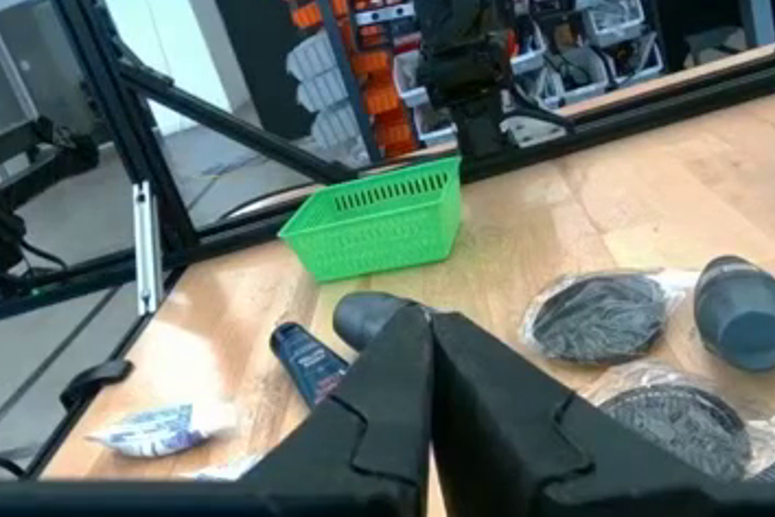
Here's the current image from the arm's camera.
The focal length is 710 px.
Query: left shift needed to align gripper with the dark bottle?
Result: no
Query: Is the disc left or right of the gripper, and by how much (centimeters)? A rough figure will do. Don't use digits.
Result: thirteen centimetres right
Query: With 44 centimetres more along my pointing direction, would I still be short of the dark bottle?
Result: no
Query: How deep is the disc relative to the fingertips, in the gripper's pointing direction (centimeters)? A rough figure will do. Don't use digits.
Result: twenty-seven centimetres
